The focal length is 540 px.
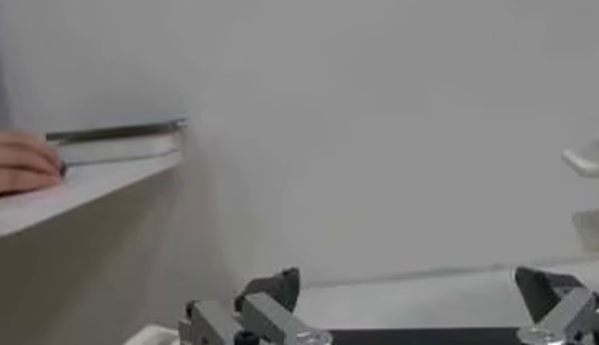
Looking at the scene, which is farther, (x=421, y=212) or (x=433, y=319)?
(x=421, y=212)

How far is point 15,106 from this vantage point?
782mm

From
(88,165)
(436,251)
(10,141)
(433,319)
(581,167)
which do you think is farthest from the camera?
(436,251)

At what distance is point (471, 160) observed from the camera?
2.276ft

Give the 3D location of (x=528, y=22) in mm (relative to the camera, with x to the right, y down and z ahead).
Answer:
(289, -189, 643)

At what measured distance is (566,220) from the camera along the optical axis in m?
0.688

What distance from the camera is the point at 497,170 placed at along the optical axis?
27.17 inches

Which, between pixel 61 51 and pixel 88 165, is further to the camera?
pixel 61 51

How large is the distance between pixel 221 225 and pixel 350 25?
0.321m

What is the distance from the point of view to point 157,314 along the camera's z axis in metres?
0.810

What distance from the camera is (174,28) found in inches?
28.56

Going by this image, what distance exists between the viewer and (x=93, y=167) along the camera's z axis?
672mm

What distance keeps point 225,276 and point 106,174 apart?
24.7 cm

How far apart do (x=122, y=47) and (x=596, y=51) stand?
613mm

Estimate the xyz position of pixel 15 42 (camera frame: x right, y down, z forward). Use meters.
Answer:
(-0.369, -0.172, 0.765)

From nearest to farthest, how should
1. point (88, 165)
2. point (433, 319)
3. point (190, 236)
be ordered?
point (433, 319)
point (88, 165)
point (190, 236)

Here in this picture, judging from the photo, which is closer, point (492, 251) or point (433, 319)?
point (433, 319)

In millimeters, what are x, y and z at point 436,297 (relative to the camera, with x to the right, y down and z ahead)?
(172, 157, 666)

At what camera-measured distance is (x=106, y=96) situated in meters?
0.759

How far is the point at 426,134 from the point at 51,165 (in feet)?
1.403

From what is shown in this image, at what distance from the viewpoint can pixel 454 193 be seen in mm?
707

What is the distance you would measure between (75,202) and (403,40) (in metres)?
0.414

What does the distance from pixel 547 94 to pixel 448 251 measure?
24.7 cm
